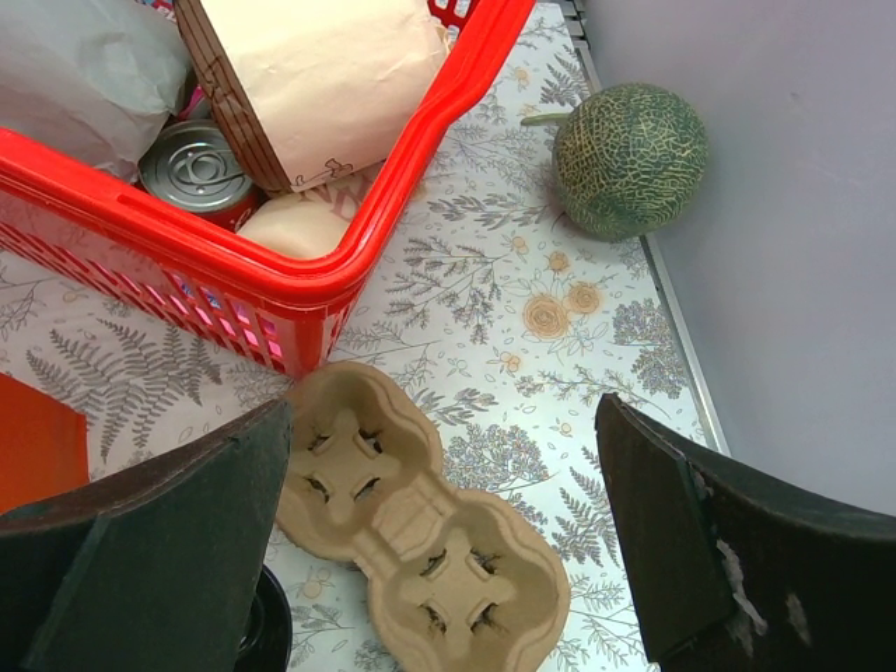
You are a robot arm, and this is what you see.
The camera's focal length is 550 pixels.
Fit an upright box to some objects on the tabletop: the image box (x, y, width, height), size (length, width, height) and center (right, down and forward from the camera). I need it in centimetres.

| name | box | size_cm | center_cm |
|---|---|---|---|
| green melon | [552, 83, 156, 159] | [10.5, 8.0, 12.0] | [13.1, -12.6, 44.3] |

